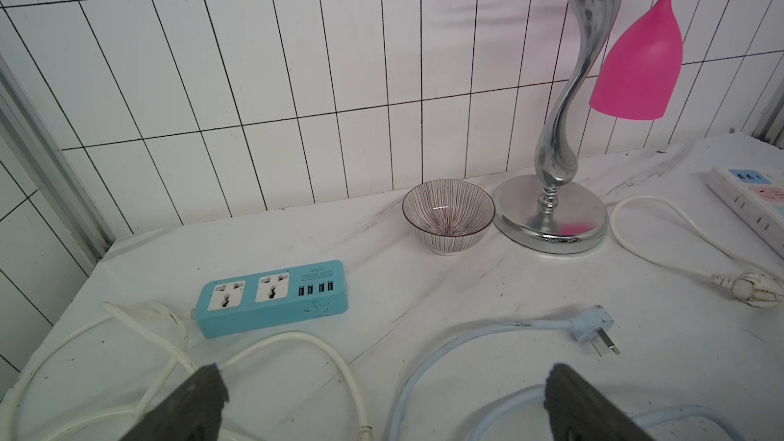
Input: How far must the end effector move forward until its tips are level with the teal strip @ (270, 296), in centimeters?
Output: 20cm.
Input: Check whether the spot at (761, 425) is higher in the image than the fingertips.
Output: No.
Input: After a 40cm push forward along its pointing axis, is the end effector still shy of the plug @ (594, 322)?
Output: no
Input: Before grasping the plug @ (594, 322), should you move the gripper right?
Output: yes
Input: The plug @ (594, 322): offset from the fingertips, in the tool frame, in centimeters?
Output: It's 21cm right, 16cm down and 17cm forward in the gripper's frame.
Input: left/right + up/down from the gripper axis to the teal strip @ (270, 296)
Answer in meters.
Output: Go 0.11m left and 0.16m down.
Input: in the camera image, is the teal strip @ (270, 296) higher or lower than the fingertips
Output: In the camera image, the teal strip @ (270, 296) appears higher than the fingertips.
